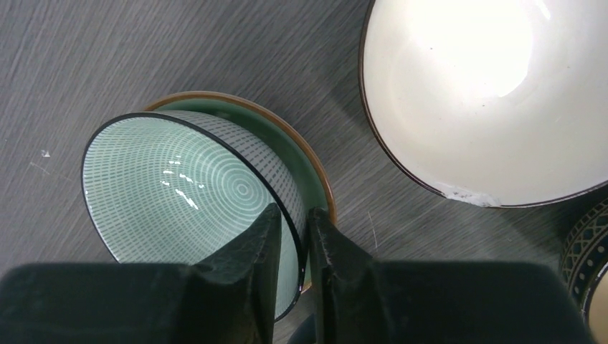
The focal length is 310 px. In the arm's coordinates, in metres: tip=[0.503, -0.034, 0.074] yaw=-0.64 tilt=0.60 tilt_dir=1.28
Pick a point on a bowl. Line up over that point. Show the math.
Bowl: pixel (482, 71)
Going straight down, the gripper lands at: (315, 177)
Offset right in the picture ≈ 0.086 m
Offset up in the picture ≈ 0.065 m
Picture right, in the arm's axes = (cos(yaw), sin(yaw)) = (cos(-0.64), sin(-0.64)) = (0.802, -0.597)
Picture up, in the arm's axes = (-sin(yaw), cos(yaw)) = (0.597, 0.802)
Move = offset right · picture right + offset up · picture up = 0.086 · (0.802, -0.597) + 0.065 · (0.597, 0.802) = (0.108, 0.001) m
Target = tip + move = (0.503, -0.034) + (0.108, 0.001) = (0.611, -0.033) m
Distance to move = √(0.108² + 0.001²) = 0.108 m
Lined up before moving (within 0.02 m)? 0.108 ≥ 0.02, so no
